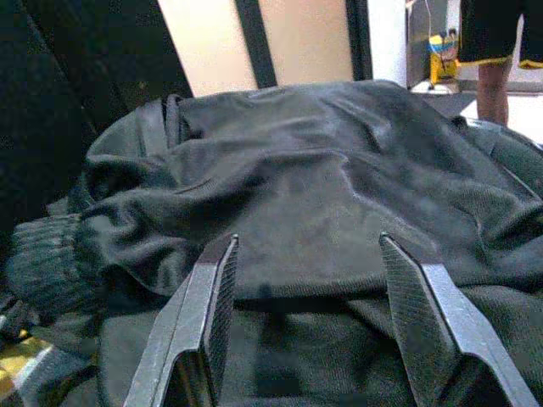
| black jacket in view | Yes |
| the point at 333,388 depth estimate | 11.8 centimetres |
